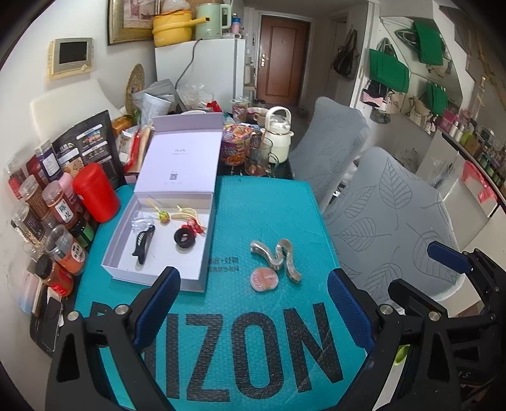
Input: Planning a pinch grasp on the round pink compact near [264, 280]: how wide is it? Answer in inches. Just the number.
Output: 2.2
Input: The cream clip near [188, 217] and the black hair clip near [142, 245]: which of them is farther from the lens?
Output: cream clip
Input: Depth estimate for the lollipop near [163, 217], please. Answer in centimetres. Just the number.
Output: 44.0
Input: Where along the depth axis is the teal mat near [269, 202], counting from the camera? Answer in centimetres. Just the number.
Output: 51.5
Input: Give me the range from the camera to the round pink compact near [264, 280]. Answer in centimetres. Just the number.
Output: 36.6
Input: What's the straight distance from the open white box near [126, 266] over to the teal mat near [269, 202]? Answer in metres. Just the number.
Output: 0.392
